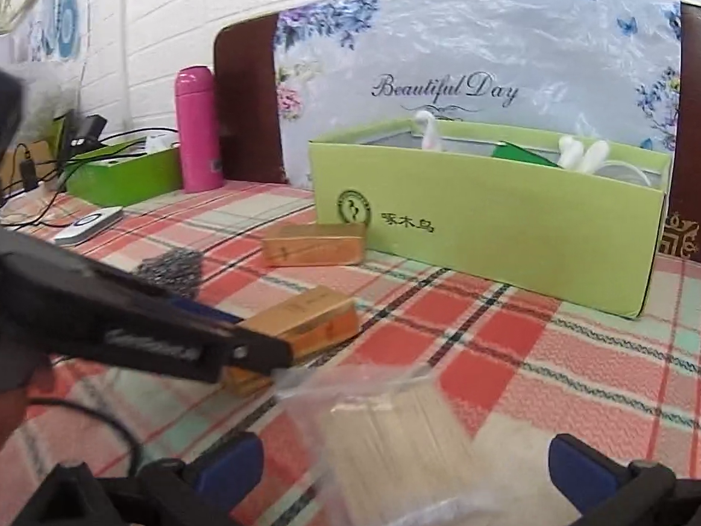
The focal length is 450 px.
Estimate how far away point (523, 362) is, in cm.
24.0
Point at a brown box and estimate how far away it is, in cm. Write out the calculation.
Position in the image: (287, 245)
Edges: (261, 245), (365, 244)
Size in pixels = √((365 - 261)² + (245 - 244)²) = 104 px
Physical size ≈ 8.3 cm
Depth = focal length · physical size / size in pixels = 450 · 8.3 / 104 = 35.9 cm
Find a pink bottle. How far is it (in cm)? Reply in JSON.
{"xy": [199, 152], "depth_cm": 59.2}
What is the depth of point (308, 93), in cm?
51.3
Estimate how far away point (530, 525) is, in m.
0.15
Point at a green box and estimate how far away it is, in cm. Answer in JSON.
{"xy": [551, 231], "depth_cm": 27.4}
